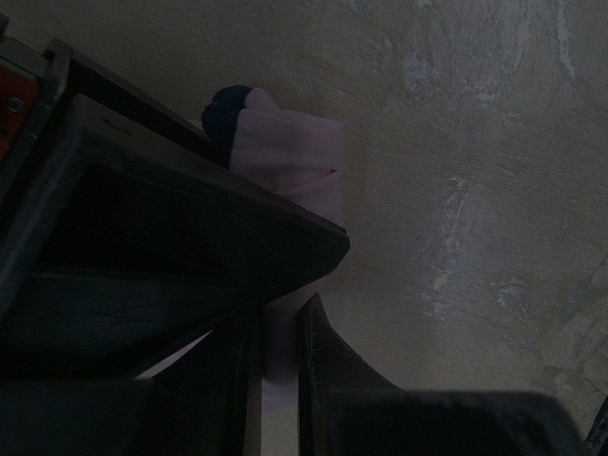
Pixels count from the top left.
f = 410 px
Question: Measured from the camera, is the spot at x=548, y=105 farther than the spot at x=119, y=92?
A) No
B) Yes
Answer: B

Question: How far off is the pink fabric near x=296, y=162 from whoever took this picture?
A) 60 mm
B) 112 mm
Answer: B

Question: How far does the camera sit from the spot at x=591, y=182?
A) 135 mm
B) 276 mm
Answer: A

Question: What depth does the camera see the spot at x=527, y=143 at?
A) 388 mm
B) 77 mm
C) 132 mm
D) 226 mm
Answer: C

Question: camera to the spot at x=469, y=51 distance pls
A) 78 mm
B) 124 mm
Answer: B

